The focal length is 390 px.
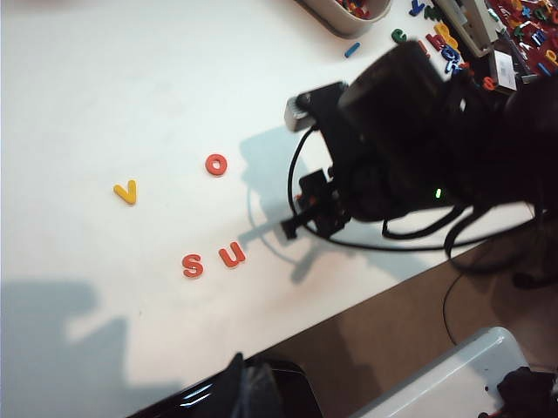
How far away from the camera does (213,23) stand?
1.669 ft

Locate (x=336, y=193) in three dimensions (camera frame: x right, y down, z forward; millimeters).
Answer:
(44, -14, 346)

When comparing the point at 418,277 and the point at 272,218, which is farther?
the point at 418,277

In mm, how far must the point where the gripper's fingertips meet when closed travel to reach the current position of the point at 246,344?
335

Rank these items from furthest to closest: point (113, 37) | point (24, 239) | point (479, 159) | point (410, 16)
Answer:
point (410, 16) → point (113, 37) → point (24, 239) → point (479, 159)

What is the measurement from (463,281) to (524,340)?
1.054ft

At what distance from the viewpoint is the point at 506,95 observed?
0.66m

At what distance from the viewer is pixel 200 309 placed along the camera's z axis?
0.41m

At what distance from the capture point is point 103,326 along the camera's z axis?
1.226 feet

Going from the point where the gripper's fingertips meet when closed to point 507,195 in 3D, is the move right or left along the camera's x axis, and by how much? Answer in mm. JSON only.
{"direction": "right", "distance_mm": 133}

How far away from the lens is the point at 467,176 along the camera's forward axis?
0.24 meters

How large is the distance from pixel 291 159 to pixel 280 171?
0.02 m

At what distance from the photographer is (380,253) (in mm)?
497

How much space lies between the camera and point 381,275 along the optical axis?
48.9 centimetres

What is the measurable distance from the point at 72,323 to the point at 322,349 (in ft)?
3.04

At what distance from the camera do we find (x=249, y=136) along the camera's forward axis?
1.581ft

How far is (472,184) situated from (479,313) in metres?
1.37

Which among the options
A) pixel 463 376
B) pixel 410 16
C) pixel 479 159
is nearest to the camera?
pixel 479 159

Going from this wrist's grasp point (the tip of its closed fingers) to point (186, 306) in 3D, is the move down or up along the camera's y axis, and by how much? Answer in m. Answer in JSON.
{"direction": "down", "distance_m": 0.060}

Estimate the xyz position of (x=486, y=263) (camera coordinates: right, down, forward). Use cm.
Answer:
(74.8, 20.0, 149.2)

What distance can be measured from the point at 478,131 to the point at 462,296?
4.361ft

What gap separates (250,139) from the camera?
48.1cm

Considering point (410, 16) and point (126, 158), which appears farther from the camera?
point (410, 16)

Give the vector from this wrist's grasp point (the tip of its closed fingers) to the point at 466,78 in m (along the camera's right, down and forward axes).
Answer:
(0.119, -0.118, 0.147)

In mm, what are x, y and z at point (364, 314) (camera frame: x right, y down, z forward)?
(247, 334, 1264)

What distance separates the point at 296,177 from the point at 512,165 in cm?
29.6

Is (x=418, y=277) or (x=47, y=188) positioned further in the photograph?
(x=418, y=277)
